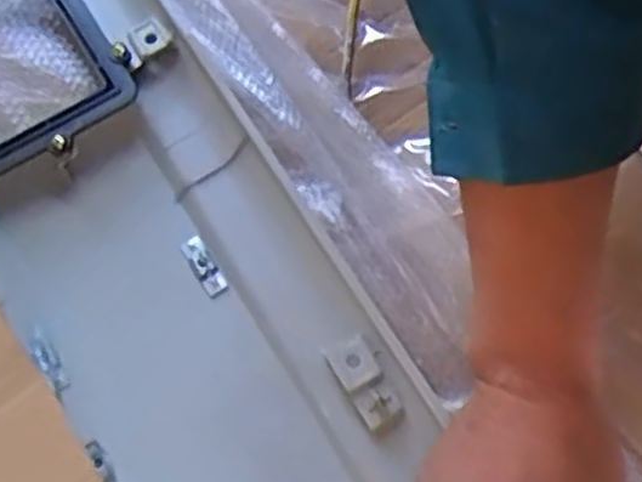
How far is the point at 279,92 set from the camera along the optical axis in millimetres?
581

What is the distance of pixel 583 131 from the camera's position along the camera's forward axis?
0.372 meters

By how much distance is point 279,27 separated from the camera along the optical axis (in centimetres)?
57.0

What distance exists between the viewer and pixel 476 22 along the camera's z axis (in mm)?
350

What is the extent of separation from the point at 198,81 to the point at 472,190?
253mm

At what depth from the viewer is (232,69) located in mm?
588

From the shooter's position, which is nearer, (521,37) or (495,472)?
(521,37)

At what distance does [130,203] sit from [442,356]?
229 mm

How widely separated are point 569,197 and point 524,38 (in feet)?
0.288

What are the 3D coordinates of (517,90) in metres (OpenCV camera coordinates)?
(0.081, -0.062, 0.358)

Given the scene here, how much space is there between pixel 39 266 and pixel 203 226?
110 millimetres

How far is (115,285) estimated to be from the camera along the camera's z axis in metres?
0.558

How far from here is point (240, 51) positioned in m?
0.597

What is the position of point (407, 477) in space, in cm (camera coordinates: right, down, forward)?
(4.9, 13.5, 48.9)

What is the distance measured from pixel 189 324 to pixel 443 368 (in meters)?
0.160

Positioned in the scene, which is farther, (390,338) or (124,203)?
(124,203)

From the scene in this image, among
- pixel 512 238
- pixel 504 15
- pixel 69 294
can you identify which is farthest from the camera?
pixel 69 294

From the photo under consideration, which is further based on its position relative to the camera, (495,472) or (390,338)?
(390,338)

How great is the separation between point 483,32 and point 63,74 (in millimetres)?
350

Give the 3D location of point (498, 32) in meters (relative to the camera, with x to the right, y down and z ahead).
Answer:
(0.071, -0.083, 0.348)

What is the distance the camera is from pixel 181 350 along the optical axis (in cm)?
53.7

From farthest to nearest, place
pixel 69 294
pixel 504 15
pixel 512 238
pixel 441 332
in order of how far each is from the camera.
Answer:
1. pixel 69 294
2. pixel 441 332
3. pixel 512 238
4. pixel 504 15

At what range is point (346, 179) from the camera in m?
0.547
